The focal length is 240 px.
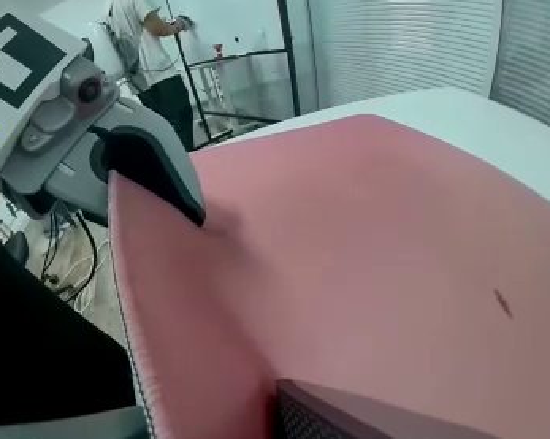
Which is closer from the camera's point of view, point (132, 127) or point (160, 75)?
point (132, 127)

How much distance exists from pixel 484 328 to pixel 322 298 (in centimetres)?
11.0

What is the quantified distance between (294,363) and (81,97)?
207mm

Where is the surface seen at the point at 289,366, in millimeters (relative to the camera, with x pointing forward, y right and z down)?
(112, 8, 78)

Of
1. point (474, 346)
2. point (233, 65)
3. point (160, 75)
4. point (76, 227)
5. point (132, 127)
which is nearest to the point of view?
point (474, 346)

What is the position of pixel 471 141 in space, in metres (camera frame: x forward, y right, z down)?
(0.299, 0.288, -0.126)

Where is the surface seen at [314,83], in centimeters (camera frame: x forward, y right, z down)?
(154.8, 26.5, -92.6)

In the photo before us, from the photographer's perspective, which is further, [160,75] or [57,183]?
[160,75]

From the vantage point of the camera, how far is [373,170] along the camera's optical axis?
0.234 meters

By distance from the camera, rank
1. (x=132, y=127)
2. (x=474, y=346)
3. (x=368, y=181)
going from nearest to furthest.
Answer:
1. (x=474, y=346)
2. (x=132, y=127)
3. (x=368, y=181)

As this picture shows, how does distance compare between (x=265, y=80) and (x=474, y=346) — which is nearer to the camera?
(x=474, y=346)

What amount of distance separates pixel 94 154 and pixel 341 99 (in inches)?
60.64

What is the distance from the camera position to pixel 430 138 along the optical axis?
0.897 ft

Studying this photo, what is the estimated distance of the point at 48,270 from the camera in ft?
4.873

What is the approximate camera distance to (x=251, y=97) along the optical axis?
2.328 m

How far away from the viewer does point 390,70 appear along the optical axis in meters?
1.009

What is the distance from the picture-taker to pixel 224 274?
0.475 ft

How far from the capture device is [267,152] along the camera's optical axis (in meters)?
0.287

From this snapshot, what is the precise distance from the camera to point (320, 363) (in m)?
0.112

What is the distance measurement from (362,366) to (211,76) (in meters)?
2.905

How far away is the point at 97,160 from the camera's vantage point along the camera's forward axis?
13.7cm

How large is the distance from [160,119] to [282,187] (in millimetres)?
119

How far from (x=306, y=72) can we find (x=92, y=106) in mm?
1717
